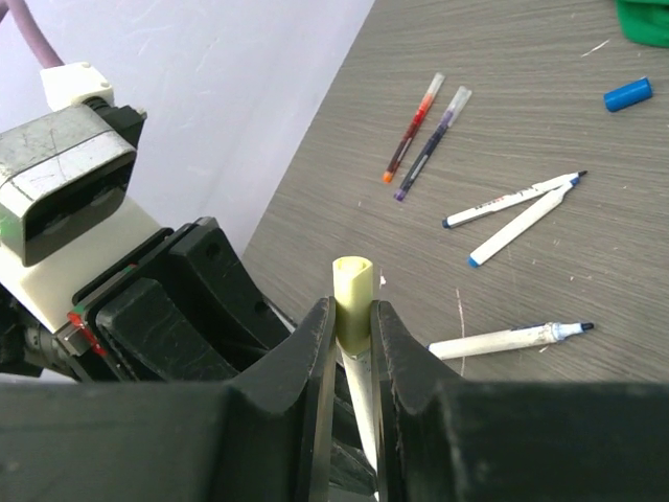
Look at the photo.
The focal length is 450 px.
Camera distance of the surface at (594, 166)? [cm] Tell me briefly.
Approximately 34.6 centimetres.
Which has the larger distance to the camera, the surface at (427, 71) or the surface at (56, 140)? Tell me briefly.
The more distant is the surface at (427, 71).
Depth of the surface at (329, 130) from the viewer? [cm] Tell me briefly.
The camera is 67.9 centimetres from the surface at (329, 130).
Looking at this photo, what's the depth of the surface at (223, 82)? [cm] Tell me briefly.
It's about 70.0 centimetres away.
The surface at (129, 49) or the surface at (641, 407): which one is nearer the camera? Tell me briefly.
The surface at (641, 407) is nearer.
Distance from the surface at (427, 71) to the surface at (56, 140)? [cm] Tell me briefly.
Estimated: 49.5 centimetres.
